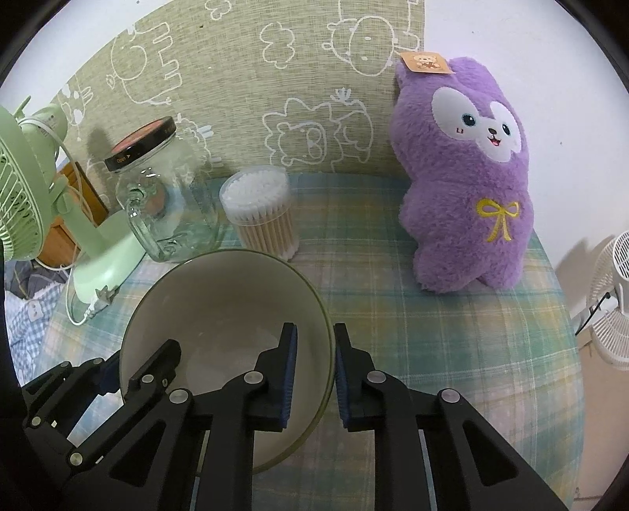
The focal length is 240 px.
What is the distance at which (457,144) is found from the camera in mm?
131

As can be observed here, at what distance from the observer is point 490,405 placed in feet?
0.402

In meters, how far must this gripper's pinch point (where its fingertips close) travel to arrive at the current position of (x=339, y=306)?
0.064

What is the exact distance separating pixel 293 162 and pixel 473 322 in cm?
26.1

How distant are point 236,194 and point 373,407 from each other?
166 mm

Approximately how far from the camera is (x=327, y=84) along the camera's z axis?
0.194 m

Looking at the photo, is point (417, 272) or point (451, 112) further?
point (417, 272)

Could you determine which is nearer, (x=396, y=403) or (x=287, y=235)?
(x=396, y=403)

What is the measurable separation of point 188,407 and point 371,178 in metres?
0.288

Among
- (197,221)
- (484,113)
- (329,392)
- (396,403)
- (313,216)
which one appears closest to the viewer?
(396,403)

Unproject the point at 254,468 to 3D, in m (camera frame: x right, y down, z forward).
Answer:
(-0.024, 0.082, 0.072)

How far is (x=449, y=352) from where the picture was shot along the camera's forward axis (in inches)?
6.07

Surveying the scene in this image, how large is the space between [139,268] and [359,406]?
28.7cm

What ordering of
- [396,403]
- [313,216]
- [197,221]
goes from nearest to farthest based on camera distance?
[396,403]
[197,221]
[313,216]

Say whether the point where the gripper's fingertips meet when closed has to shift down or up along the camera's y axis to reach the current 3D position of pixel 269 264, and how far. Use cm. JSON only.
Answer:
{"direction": "up", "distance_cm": 3.9}

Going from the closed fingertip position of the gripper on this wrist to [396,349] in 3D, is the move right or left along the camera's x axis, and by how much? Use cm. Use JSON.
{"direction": "right", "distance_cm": 5.9}

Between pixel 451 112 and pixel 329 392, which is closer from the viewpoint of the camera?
pixel 329 392

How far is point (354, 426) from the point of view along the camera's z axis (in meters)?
0.067

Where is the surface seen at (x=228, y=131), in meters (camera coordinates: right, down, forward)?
(-0.103, -0.166, 0.246)

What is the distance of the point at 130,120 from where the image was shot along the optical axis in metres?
0.216

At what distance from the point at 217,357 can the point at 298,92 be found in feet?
0.847

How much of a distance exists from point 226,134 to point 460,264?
284 mm

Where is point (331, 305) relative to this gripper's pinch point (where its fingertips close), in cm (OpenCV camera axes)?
(1.3, -0.8, 6.1)

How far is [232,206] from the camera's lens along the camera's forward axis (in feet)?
0.561

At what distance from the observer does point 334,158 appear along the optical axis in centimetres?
26.8

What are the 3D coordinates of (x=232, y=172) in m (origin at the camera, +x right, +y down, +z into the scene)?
(-0.109, -0.130, 0.295)

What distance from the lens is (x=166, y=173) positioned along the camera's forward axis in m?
0.156
